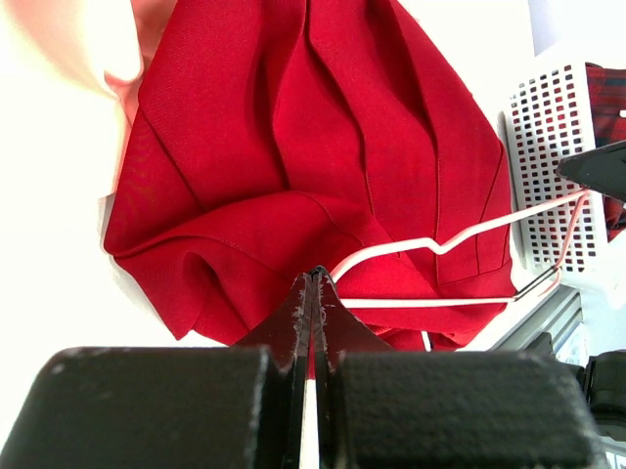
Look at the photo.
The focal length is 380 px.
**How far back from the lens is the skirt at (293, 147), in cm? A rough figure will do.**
About 23 centimeters.

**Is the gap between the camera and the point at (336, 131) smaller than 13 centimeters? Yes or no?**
no

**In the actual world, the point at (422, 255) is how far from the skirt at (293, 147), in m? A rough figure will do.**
About 0.12 meters.

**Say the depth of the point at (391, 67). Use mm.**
About 266 millimeters from the camera.

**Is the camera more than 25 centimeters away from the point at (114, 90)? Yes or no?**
no

